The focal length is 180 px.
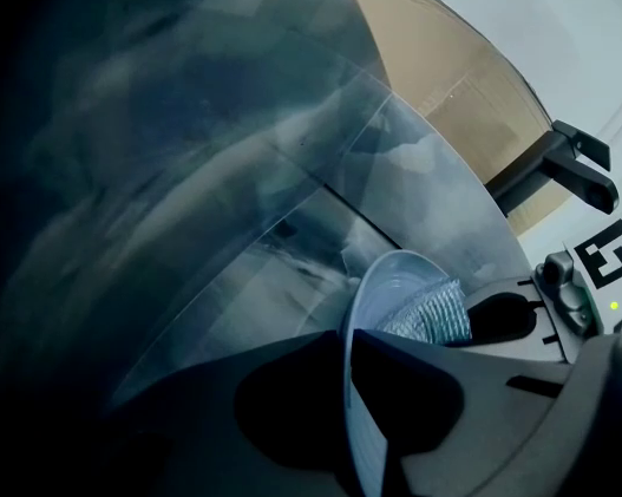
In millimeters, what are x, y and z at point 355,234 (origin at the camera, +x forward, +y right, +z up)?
(188, 48, 16)

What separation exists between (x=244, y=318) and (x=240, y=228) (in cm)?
4.7

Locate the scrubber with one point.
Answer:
(431,313)

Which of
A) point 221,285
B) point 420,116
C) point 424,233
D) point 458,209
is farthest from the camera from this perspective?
point 424,233

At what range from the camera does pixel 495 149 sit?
177mm

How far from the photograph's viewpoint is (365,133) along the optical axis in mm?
156

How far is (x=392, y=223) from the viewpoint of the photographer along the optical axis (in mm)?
200

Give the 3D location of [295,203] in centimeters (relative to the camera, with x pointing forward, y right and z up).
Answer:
(15.1, -1.4, 3.8)

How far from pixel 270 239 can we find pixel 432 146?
172 mm

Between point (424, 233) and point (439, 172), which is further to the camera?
point (424, 233)

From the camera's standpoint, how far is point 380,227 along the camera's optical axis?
209mm

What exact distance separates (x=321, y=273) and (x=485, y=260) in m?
0.219

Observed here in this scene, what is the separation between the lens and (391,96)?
0.125 metres

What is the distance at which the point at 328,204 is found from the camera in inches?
7.59

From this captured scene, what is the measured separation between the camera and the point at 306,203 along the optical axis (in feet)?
0.565

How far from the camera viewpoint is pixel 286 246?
0.430ft

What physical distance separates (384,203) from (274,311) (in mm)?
164

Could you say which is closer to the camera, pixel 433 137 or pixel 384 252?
pixel 433 137
